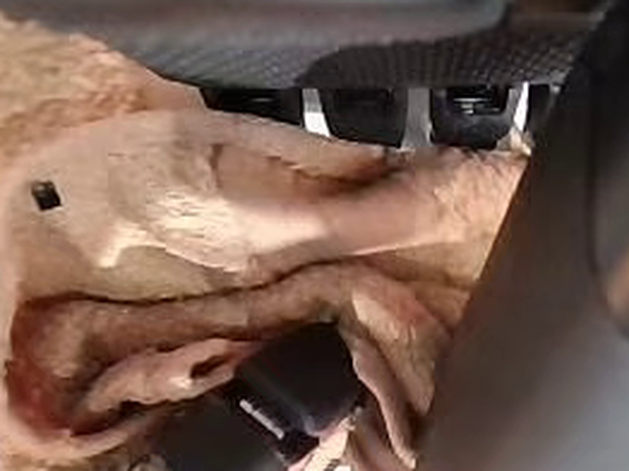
pixel (546, 469) distance to camera (inches) = 2.9
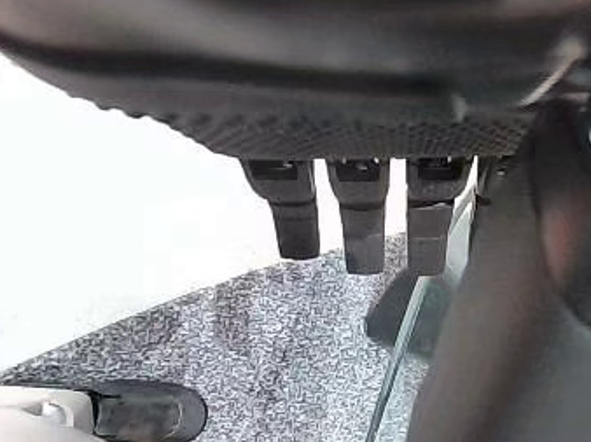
pixel (478, 416) distance to camera (inches) = 2.2
